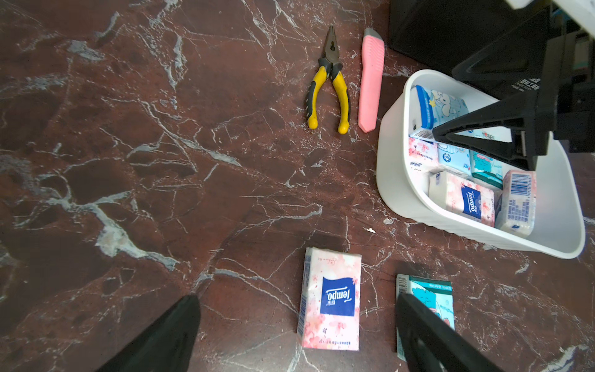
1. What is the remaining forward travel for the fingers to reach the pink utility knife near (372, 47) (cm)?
~28.8 centimeters
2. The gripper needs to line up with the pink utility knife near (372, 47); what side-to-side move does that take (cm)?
right: 10.9 centimeters
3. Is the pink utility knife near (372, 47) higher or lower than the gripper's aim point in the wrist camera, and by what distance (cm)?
up: 11.8 centimeters
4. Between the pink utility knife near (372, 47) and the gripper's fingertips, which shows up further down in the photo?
the gripper's fingertips
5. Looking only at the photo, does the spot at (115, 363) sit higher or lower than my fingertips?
lower
